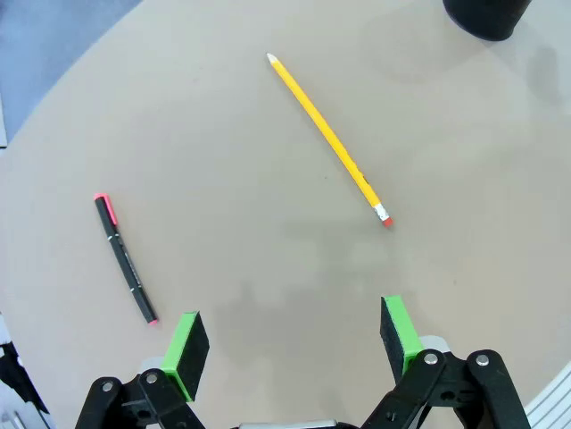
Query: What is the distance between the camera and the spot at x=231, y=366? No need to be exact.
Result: ~250 millimetres
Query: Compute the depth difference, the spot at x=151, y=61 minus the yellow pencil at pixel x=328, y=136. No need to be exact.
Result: ~43 millimetres
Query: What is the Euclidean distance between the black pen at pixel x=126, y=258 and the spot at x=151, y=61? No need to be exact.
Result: ~205 millimetres
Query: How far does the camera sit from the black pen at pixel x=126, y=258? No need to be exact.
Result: ~268 millimetres
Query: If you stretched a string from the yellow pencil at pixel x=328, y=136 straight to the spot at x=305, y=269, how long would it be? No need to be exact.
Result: ~107 millimetres
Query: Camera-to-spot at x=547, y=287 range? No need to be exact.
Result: ~212 millimetres
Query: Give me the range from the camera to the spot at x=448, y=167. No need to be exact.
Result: ~238 millimetres
